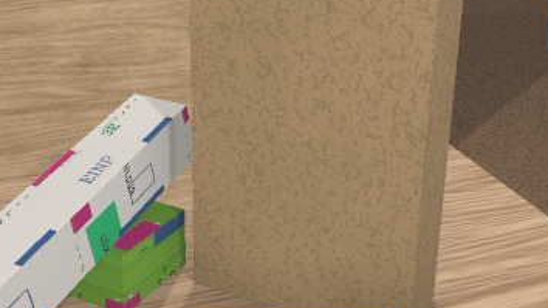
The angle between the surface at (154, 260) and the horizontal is 90°.
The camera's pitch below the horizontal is 25°.
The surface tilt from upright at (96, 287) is 0°.
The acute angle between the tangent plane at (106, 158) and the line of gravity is 76°.
